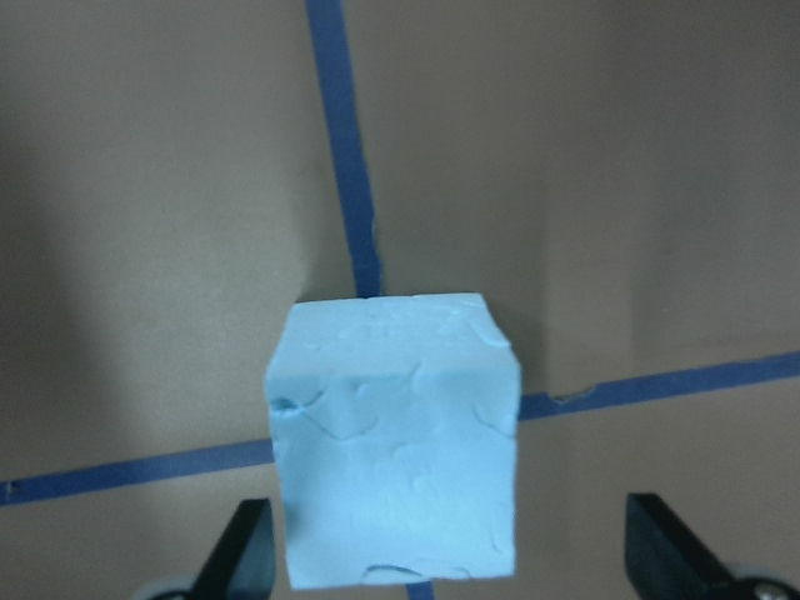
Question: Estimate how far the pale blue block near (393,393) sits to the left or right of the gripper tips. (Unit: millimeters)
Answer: About 14 millimeters to the left.

